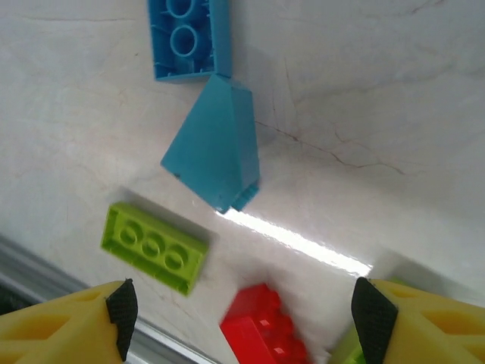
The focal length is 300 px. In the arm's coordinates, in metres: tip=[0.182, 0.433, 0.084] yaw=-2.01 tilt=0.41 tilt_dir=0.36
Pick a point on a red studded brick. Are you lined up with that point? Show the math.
Red studded brick: pixel (261, 330)
Spot straight below the gripper: (281, 226)
Error right in the image ≈ -0.004 m
Error up in the image ≈ -0.043 m
Image right, in the arm's axes = (cos(yaw), sin(yaw)) = (cos(-2.01), sin(-2.01)) = (-0.425, -0.905)
Image up, in the arm's axes = (-sin(yaw), cos(yaw)) = (0.905, -0.425)
Move = error right · image right + error up · image up = -0.004 · (-0.425, -0.905) + (-0.043) · (0.905, -0.425) = (-0.037, 0.022) m
Target = tip + move = (0.182, 0.433) + (-0.037, 0.022) = (0.145, 0.455) m
Distance to move = √((-0.037)² + 0.022²) = 0.043 m
Lined up (within 0.02 m)? 0.043 ≥ 0.02, so no
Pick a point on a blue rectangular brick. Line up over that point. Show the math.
Blue rectangular brick: pixel (186, 39)
Spot straight below the gripper: (281, 226)
Error right in the image ≈ -0.040 m
Error up in the image ≈ 0.093 m
Image right, in the arm's axes = (cos(yaw), sin(yaw)) = (cos(-2.01), sin(-2.01)) = (-0.425, -0.905)
Image up, in the arm's axes = (-sin(yaw), cos(yaw)) = (0.905, -0.425)
Move = error right · image right + error up · image up = -0.040 · (-0.425, -0.905) + 0.093 · (0.905, -0.425) = (0.101, -0.003) m
Target = tip + move = (0.182, 0.433) + (0.101, -0.003) = (0.283, 0.430) m
Distance to move = √(0.101² + (-0.003)²) = 0.101 m
Already lined up (within 0.02 m)? 0.101 ≥ 0.02, so no
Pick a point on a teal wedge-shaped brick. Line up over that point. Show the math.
Teal wedge-shaped brick: pixel (216, 152)
Spot straight below the gripper: (281, 226)
Error right in the image ≈ -0.022 m
Error up in the image ≈ 0.043 m
Image right, in the arm's axes = (cos(yaw), sin(yaw)) = (cos(-2.01), sin(-2.01)) = (-0.425, -0.905)
Image up, in the arm's axes = (-sin(yaw), cos(yaw)) = (0.905, -0.425)
Move = error right · image right + error up · image up = -0.022 · (-0.425, -0.905) + 0.043 · (0.905, -0.425) = (0.048, 0.002) m
Target = tip + move = (0.182, 0.433) + (0.048, 0.002) = (0.230, 0.435) m
Distance to move = √(0.048² + 0.002²) = 0.048 m
Already lined up (within 0.02 m)? 0.048 ≥ 0.02, so no
